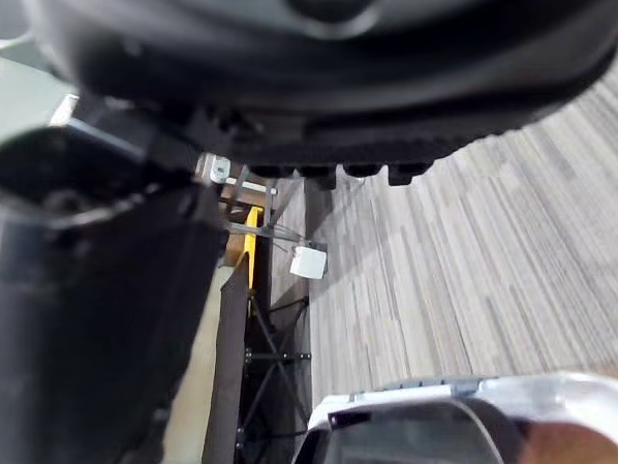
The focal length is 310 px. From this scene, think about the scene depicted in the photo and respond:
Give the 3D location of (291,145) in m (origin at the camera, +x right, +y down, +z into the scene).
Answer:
(-0.004, -0.018, 0.066)

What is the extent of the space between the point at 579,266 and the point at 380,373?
0.713 m

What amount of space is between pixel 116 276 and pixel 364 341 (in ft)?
4.215

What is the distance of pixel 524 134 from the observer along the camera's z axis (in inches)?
31.81

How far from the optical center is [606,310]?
0.600 m

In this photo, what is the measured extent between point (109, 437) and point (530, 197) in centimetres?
92.5

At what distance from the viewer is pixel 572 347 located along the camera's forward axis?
25.16 inches

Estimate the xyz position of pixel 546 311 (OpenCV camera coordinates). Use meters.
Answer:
(0.526, 0.177, 0.694)

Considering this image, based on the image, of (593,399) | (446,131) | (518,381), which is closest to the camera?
(446,131)

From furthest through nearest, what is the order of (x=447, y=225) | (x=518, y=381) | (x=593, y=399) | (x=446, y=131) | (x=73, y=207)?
(x=447, y=225) → (x=518, y=381) → (x=593, y=399) → (x=446, y=131) → (x=73, y=207)

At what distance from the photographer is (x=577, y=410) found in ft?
0.588

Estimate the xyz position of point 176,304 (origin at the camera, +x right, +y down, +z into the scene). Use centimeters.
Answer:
(-2.5, 1.3, 5.8)

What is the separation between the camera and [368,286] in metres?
1.265

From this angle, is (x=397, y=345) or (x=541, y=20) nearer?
(x=541, y=20)

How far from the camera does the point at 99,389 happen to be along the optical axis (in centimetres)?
5.2

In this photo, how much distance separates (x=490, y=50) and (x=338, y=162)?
0.122 ft

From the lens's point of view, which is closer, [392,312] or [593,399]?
[593,399]

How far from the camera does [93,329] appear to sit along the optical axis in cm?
4.7

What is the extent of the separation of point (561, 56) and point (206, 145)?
6.3 cm

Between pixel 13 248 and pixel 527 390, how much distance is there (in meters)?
0.272

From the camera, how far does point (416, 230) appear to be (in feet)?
3.547

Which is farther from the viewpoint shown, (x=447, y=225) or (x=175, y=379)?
(x=447, y=225)

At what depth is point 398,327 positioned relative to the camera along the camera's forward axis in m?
1.082
